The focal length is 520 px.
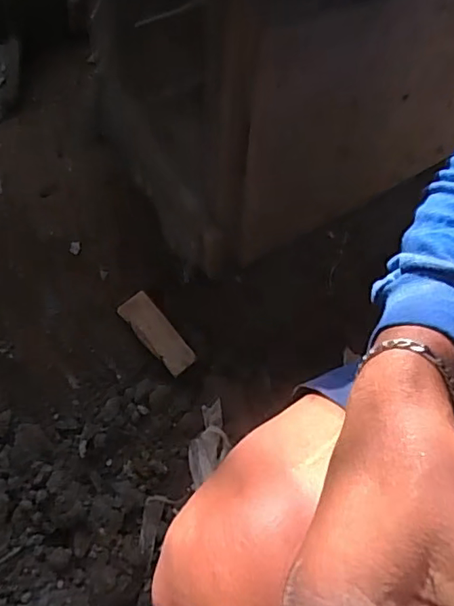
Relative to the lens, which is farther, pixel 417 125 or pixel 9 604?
pixel 417 125

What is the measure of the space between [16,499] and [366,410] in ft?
1.654

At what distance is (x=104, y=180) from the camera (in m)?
0.713

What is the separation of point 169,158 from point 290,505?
0.473 meters

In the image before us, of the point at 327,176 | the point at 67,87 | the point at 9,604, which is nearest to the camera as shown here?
the point at 9,604

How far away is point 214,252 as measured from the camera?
0.619 meters

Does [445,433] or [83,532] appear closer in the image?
[445,433]

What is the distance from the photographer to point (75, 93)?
1.039 m

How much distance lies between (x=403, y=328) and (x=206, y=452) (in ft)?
1.364

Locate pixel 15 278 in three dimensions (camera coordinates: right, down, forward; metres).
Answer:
(-0.285, -0.036, 0.679)

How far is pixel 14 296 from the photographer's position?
0.674m

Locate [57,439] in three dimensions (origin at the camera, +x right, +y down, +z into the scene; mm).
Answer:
(-207, 158, 642)

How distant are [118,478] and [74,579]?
0.106m

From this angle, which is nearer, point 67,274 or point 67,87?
point 67,274

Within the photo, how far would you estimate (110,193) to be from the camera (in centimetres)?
70.3

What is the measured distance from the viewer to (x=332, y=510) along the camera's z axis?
202 mm

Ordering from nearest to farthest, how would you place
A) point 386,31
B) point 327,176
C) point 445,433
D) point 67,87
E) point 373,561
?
point 373,561, point 445,433, point 386,31, point 327,176, point 67,87

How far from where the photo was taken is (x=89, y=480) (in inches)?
25.25

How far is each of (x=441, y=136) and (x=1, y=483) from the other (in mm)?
724

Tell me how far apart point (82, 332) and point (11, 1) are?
769 mm

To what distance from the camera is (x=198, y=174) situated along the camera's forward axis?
0.577 m

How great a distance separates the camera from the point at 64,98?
1030 millimetres

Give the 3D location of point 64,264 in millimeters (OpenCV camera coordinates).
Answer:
(-223, -56, 688)
